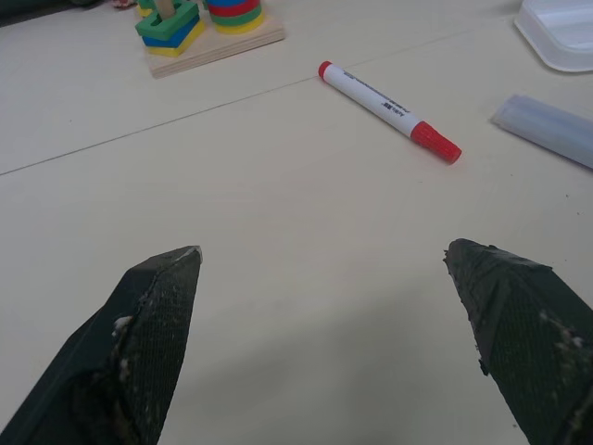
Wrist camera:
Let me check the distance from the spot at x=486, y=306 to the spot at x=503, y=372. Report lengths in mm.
14 mm

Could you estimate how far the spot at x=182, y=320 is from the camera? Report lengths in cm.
8.6 cm

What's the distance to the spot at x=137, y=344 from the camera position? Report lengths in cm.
6.3 cm

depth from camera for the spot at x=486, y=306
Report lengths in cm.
8.2 cm

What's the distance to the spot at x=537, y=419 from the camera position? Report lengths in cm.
6.6 cm

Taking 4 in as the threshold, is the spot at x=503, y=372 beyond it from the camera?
No

